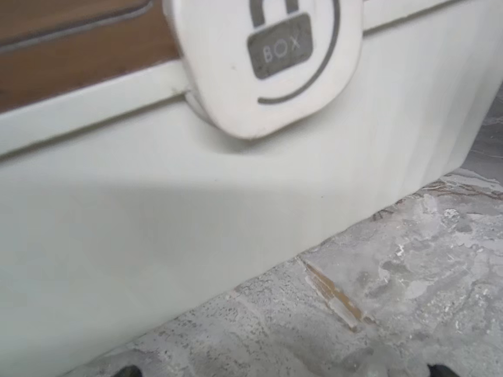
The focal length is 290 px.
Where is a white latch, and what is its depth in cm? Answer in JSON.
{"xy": [268, 30], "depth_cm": 7.4}
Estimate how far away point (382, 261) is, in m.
0.19
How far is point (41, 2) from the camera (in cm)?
6.2
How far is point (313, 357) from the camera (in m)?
0.15
